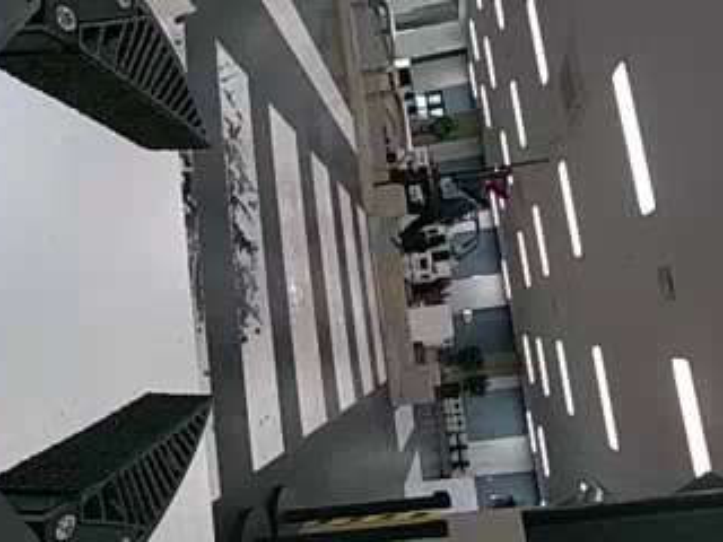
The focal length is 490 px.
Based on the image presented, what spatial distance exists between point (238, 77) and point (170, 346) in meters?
2.697

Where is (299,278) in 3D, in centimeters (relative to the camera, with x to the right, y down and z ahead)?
(-43.4, 5.7, 350.5)

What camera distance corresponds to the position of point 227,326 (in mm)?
2332

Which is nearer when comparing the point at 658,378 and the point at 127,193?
the point at 127,193

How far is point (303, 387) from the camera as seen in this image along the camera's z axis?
324.0cm

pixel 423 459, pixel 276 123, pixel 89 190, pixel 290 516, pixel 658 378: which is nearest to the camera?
pixel 89 190

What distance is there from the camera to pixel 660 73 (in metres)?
3.345

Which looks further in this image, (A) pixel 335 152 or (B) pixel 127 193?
(A) pixel 335 152

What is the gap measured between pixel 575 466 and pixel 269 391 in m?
7.459

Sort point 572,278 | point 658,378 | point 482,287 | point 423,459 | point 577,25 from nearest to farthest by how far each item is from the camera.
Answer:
point 658,378, point 577,25, point 572,278, point 423,459, point 482,287

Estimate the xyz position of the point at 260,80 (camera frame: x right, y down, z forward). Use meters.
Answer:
(-0.667, -1.276, 3.300)

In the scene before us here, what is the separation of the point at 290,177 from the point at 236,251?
122.9 centimetres

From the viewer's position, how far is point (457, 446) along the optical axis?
1422.6 centimetres

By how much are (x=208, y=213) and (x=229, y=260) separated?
0.259 meters

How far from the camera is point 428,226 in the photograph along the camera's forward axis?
32.119ft

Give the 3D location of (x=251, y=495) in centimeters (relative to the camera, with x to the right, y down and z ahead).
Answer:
(-51.0, 105.4, 231.8)

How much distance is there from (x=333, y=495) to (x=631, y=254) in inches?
131.11

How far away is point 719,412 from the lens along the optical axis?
3.161 m

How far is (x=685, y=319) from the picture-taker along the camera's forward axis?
347.9 cm

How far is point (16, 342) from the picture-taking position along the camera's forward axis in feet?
1.251

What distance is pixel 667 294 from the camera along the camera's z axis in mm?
3682

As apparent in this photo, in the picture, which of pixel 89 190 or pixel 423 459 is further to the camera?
pixel 423 459

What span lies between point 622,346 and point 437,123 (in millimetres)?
9763
